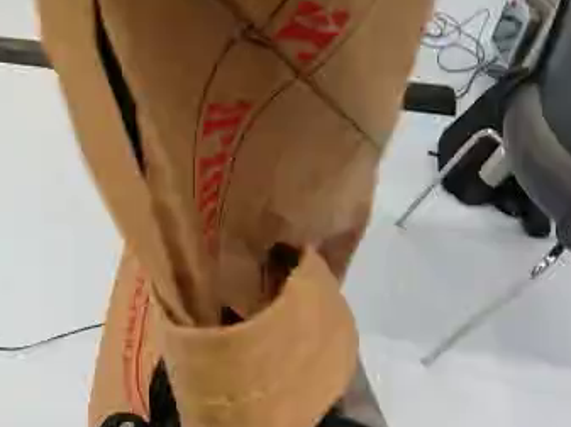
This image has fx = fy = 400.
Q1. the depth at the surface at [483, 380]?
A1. 1065 mm

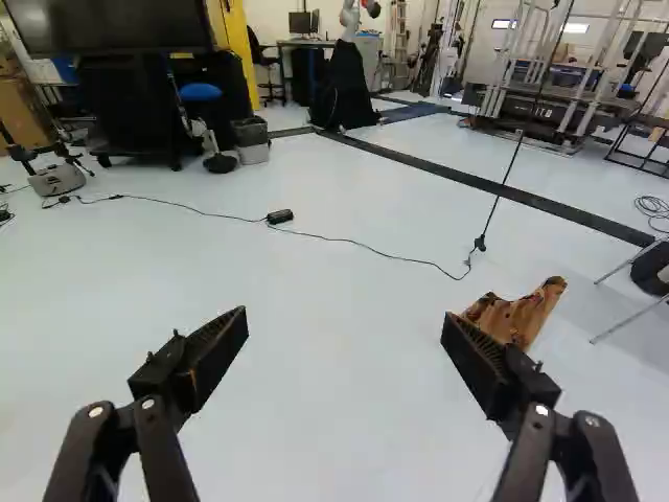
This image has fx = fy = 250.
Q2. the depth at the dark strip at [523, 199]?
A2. 2194 mm

